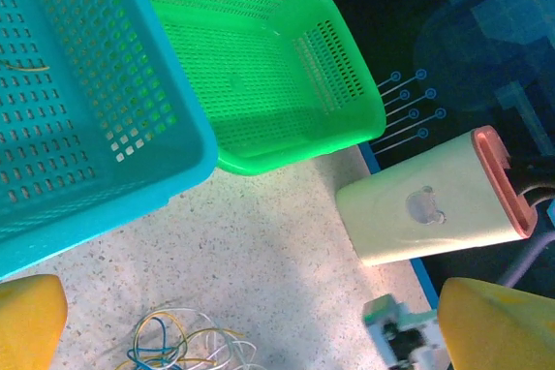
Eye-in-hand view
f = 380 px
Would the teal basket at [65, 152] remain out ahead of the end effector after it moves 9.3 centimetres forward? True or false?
true

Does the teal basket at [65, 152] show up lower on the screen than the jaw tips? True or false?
false

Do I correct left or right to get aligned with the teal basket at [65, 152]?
left

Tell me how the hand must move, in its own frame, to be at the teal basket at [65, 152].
15.3 centimetres to the left, then 6.3 centimetres down, then 20.8 centimetres forward

